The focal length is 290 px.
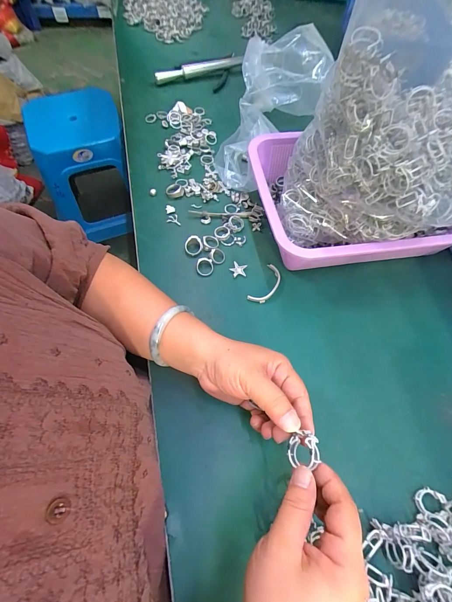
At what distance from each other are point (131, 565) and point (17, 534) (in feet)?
0.267

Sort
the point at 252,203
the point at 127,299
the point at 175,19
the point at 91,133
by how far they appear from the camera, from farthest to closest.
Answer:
the point at 91,133
the point at 175,19
the point at 252,203
the point at 127,299

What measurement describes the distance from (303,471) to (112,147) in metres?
0.966

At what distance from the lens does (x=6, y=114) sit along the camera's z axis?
1222 millimetres

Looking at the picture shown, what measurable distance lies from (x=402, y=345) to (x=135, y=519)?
0.355 metres

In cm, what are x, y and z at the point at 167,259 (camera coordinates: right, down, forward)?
(-8.3, -5.9, 41.4)

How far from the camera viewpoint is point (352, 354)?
0.371 meters

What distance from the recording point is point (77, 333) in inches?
9.35

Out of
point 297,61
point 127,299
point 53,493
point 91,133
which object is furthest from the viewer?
point 91,133

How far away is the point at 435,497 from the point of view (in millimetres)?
297

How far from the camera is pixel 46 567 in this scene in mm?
159

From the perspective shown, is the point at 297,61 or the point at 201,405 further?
the point at 297,61

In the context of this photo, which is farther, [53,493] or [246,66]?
[246,66]

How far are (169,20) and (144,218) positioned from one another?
1.833 feet

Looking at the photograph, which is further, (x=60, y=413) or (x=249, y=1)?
(x=249, y=1)

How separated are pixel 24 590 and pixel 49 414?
0.274 ft

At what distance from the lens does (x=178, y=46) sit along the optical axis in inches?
25.62

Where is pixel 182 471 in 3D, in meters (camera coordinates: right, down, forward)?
(-0.044, 0.171, 0.295)

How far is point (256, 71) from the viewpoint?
0.490m

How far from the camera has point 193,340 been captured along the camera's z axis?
0.288 m

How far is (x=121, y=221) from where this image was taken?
111.0 centimetres

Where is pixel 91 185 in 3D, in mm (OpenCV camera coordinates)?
(-600, -515, 1313)

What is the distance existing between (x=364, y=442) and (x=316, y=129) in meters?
0.356
